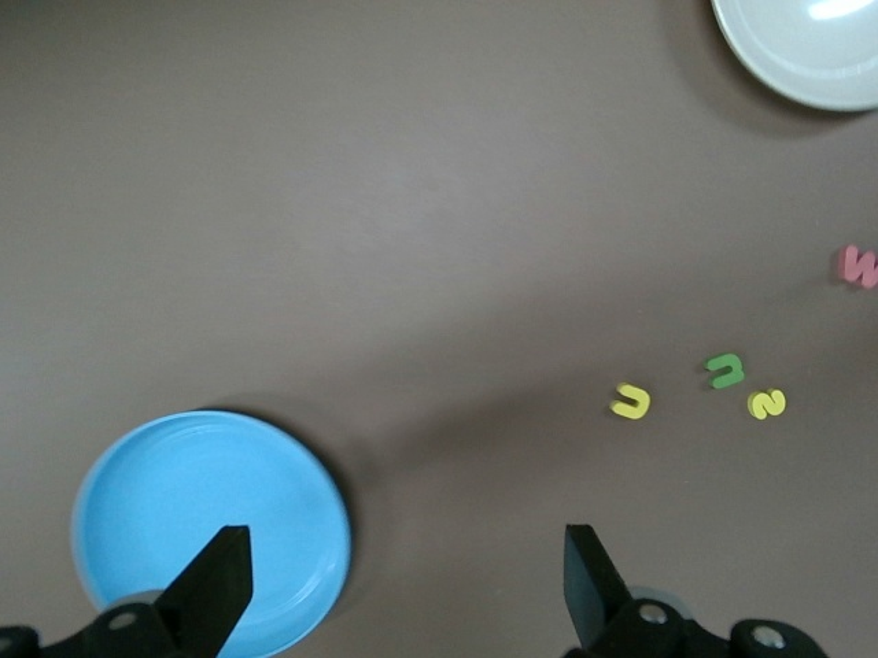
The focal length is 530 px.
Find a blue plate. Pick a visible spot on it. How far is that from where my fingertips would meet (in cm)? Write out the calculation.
Where the fingertips would meet: at (409, 535), depth ≈ 16.4 cm
Blue plate: at (194, 473), depth ≈ 39.6 cm
Ahead = object depth - fingertip depth = 39.6 - 16.4 = 23.2 cm
Right of the fingertips ≈ -17.6 cm
Down from the fingertips ≈ 4.2 cm
Total distance = sqrt(ahead^2 + right^2 + down^2) = sqrt(23.2^2 + (-17.6)^2 + 4.2^2) = 29.4 cm
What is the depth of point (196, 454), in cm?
39.3
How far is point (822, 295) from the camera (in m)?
0.387
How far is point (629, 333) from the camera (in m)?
0.390
